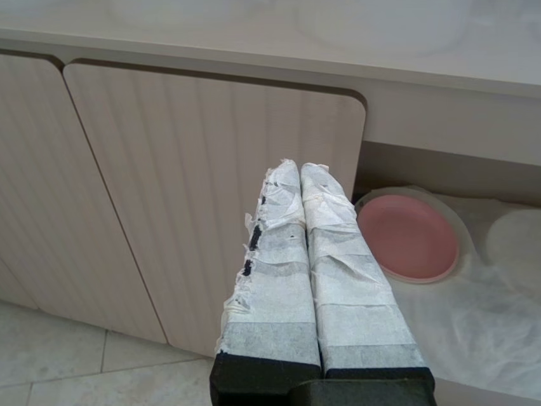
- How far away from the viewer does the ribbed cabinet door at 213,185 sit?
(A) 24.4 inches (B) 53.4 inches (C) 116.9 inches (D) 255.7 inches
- (A) 24.4 inches
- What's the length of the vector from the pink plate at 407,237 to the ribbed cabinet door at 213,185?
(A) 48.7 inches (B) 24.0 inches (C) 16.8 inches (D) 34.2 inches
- (C) 16.8 inches
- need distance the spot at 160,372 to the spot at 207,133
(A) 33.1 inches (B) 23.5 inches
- (A) 33.1 inches
